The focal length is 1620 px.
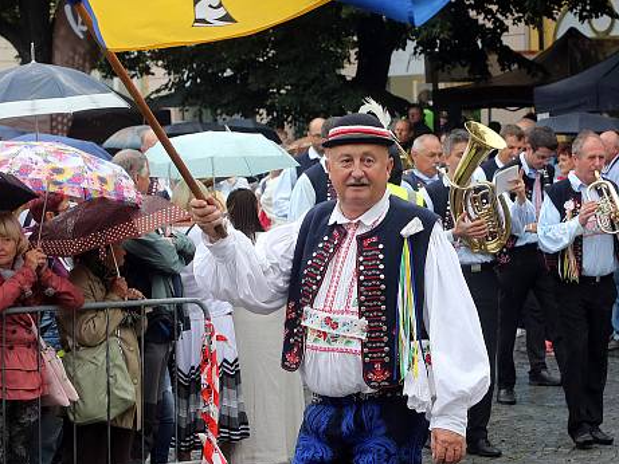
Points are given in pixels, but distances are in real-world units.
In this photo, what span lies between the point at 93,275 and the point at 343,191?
9.30 feet

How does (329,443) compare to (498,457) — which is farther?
(498,457)

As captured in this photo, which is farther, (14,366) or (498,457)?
(498,457)

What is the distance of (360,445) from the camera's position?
570cm

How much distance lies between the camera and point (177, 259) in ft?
28.9

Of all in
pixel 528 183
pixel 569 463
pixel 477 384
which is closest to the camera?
pixel 477 384

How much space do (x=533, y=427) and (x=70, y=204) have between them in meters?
3.73

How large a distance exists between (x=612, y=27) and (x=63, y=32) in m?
12.7

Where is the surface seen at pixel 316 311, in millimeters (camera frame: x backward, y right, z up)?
(-5787, 24, -284)

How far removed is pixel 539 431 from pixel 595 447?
67 cm

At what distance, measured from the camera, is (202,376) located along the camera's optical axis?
881cm

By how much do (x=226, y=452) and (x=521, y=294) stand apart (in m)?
2.75

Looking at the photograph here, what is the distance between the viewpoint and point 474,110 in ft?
96.0

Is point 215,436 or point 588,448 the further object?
point 588,448

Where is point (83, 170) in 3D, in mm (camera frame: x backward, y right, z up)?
(-7891, -1097, 297)

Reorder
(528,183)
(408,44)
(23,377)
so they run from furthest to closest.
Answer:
(408,44) → (528,183) → (23,377)

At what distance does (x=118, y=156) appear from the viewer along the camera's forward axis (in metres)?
10.2

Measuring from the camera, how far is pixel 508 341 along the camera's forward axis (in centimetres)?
1157

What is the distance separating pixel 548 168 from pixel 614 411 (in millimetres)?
3608

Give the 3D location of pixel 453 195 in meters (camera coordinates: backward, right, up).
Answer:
(-10.04, 0.89, 0.23)

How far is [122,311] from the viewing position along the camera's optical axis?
830 cm

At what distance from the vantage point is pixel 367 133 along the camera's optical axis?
580 centimetres

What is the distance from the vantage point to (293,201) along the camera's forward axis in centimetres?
1077
